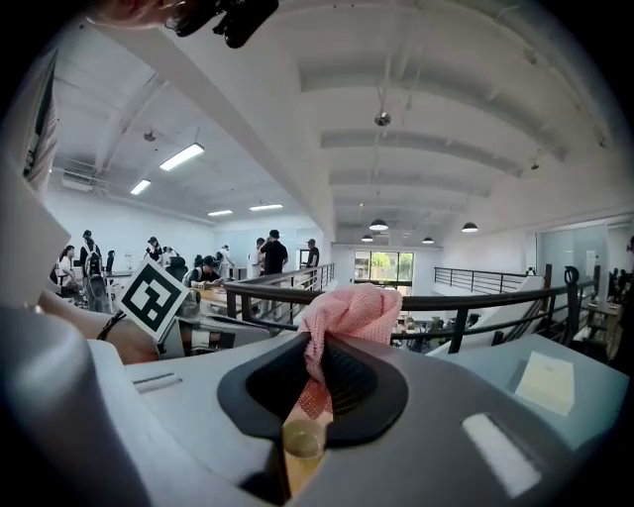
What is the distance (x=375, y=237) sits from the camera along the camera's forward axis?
7.276 meters

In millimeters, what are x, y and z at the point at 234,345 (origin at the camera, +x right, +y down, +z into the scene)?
(-98, 105, 152)

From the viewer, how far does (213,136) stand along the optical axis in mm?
2372

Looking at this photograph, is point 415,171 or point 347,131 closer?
point 347,131

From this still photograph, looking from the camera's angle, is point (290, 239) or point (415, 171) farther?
point (290, 239)

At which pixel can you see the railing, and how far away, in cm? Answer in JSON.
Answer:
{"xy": [273, 294], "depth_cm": 92.0}

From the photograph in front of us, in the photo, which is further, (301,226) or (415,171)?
(301,226)

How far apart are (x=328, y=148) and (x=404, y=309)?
3.610 metres

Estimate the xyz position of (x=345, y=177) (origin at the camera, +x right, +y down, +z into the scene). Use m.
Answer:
(0.930, -2.531, 4.365)

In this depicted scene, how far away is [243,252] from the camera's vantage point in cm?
617.2

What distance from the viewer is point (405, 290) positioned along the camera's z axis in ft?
23.896

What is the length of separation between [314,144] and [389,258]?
21.711 ft

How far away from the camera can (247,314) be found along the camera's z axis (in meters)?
1.009

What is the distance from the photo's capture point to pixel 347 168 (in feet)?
13.007

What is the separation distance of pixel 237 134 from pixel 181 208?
6.494 meters

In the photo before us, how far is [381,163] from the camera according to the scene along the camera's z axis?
11.667ft

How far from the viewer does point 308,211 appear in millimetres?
3200

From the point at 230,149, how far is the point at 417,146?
4.438 metres

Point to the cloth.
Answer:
(350, 315)
